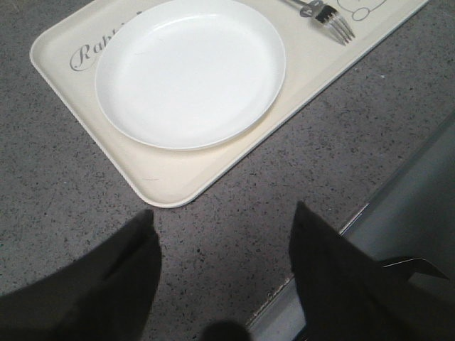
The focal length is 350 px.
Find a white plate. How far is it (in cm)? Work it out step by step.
Pixel: (192, 71)
Endpoints: (96, 74), (284, 74)
Size in pixels = 284 − 96 = 188 px
Real size ≈ 18.2 cm
Depth = focal length × real size ÷ size in pixels = 350 × 18.2 ÷ 188 = 33.9 cm
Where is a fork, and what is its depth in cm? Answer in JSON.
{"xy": [340, 26], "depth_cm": 34.9}
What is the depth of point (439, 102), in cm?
31.0
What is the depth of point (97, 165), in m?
0.319
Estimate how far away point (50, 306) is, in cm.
6.4
